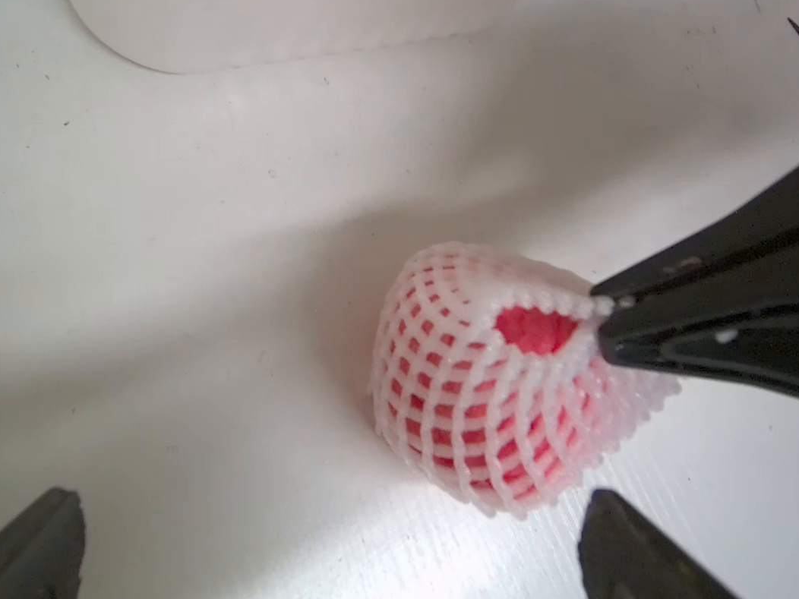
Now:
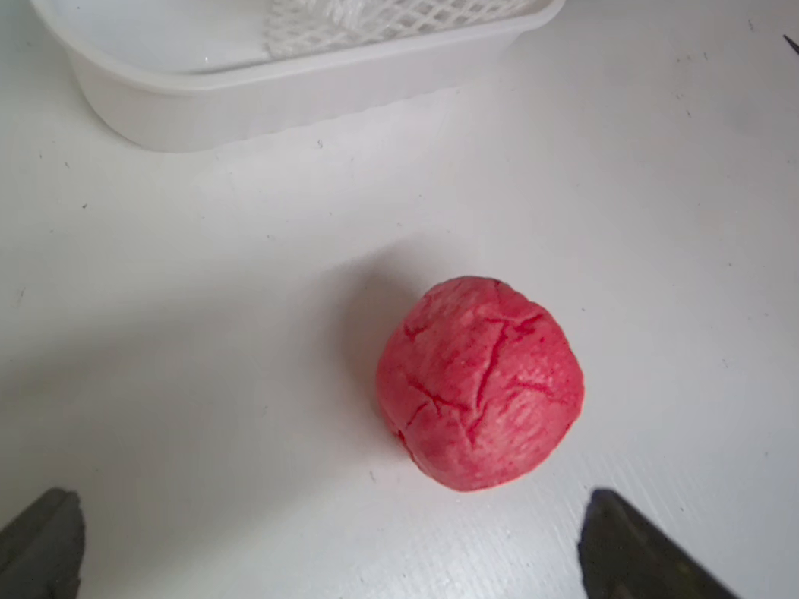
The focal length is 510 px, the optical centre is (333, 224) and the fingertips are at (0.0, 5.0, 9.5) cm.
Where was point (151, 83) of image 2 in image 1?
out of view
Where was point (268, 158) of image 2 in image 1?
[270, 89]
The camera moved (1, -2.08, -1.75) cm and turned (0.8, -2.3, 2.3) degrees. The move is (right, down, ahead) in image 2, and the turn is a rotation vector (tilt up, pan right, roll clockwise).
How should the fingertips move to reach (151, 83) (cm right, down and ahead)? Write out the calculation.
Match in image 1: out of view, so can't triangulate
Estimated depth: about 16.2 cm
Right of the camera: about -5.8 cm
Down from the camera: about -4.2 cm
From the fingertips = (right, down, depth) - fingertips = (-5.8, -4.2, 16.2) - (0.0, 5.0, 9.5) = (-5.8, -9.2, 6.7) cm
Would the fingertips close on that exact spot? no
